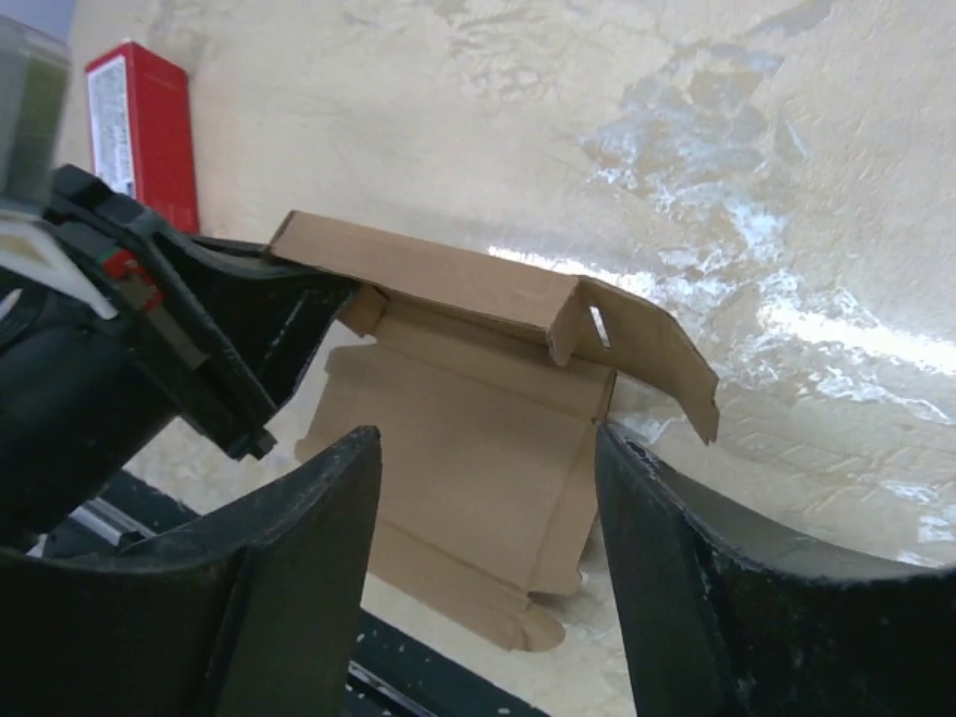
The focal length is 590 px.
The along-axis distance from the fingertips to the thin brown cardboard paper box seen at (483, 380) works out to 0.093 m.
